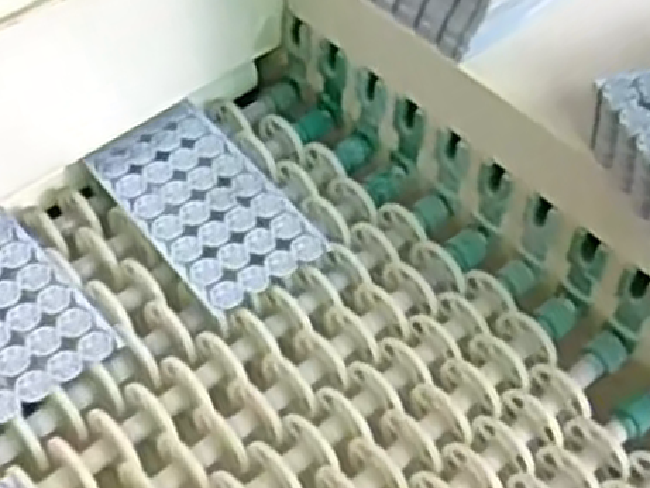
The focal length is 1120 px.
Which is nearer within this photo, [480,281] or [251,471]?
[251,471]

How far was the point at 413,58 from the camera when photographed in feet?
2.19

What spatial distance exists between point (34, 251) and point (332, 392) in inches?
7.52

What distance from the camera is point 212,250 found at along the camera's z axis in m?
0.66

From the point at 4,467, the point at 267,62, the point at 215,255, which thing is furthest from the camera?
the point at 267,62

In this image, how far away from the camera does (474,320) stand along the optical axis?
0.65m

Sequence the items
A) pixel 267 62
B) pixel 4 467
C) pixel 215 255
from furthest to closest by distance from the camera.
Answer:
pixel 267 62
pixel 215 255
pixel 4 467

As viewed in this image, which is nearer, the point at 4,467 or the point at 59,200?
the point at 4,467

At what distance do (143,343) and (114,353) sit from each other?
0.02 metres

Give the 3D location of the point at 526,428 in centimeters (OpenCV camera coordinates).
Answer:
(11.0, 10.0, 61.5)

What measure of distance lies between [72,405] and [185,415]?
5.9cm

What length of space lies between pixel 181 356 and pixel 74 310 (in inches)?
2.52

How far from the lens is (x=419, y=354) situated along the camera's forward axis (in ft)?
2.12

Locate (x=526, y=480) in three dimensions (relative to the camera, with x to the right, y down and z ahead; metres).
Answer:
(0.106, 0.123, 0.592)

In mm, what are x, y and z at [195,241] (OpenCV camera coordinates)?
(-76, -2, 665)

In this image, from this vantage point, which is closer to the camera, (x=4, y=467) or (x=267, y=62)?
(x=4, y=467)

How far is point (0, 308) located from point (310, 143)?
0.22 metres

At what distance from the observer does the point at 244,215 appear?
0.68 metres

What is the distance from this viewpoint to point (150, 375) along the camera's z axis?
0.63m

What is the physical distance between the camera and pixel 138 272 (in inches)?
26.14

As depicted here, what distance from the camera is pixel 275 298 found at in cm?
65.6

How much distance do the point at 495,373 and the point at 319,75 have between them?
239 millimetres

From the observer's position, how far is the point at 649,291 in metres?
0.62
